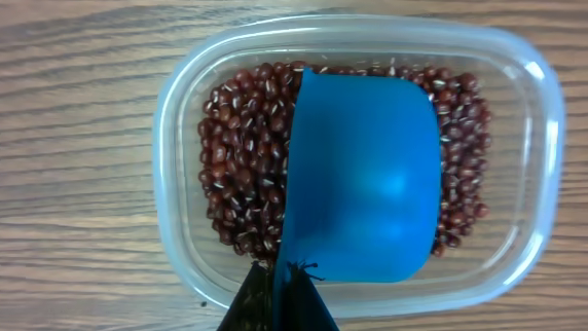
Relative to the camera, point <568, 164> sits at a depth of 21.2cm.
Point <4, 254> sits 19.5cm from the camera.
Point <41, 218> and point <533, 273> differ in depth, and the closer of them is point <41, 218>.
